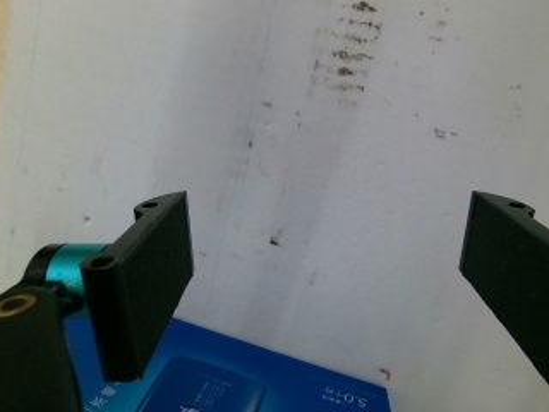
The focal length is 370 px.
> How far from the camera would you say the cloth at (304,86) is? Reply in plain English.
I don't see any cloth in this image.
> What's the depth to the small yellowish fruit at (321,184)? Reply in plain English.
I can't spot any small yellowish fruit.
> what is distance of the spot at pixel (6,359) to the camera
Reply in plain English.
Seen from the camera, the spot at pixel (6,359) lies at a depth of 5.4 cm.
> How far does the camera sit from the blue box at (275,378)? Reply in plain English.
The z-distance from the camera to the blue box at (275,378) is 26.6 cm.
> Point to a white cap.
I'd need a view that shows the white cap, and this one doesn't.
